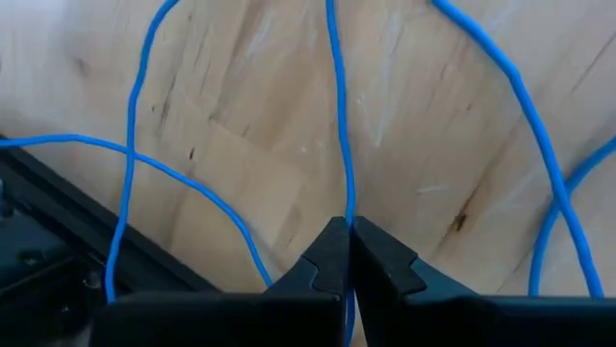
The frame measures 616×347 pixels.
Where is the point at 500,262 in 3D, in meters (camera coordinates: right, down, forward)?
(0.070, 0.032, 0.114)

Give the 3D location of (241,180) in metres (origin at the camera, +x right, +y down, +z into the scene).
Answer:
(-0.029, 0.002, 0.131)

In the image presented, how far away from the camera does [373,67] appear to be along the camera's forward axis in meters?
0.108

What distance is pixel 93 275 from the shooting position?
136 millimetres

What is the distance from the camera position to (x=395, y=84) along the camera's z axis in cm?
10.8

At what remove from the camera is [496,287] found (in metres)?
0.116

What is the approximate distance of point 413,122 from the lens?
0.359ft

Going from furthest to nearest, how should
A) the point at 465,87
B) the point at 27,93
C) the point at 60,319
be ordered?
the point at 27,93, the point at 60,319, the point at 465,87

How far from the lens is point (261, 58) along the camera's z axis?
0.384ft

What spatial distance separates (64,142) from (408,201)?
16.3cm

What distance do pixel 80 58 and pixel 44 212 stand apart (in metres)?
0.071

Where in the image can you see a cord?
(349,198)

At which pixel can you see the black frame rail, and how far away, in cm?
[87,240], 13.6 cm

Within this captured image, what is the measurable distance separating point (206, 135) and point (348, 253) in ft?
0.269

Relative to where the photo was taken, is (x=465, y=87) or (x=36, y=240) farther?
(x=36, y=240)

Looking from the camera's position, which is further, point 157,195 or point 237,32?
point 157,195

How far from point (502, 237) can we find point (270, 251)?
0.091 metres

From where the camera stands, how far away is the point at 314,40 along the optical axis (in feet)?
0.363

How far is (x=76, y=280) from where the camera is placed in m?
0.131
